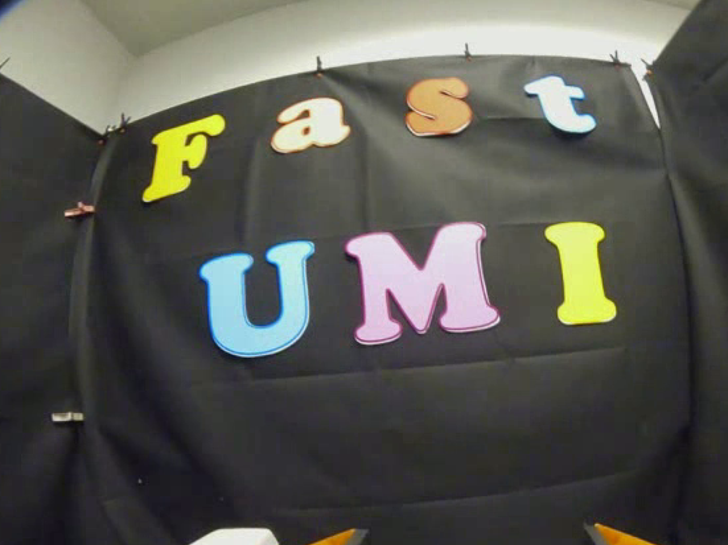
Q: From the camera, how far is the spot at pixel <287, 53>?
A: Approximately 1681 millimeters.
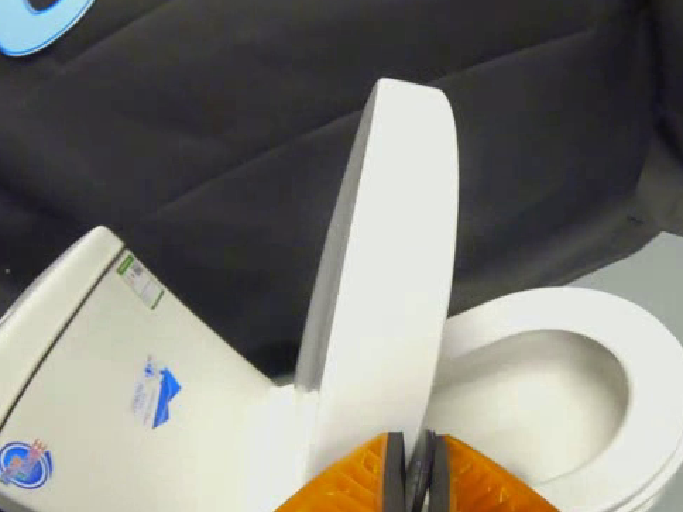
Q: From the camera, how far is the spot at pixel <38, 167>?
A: Approximately 751 millimeters.
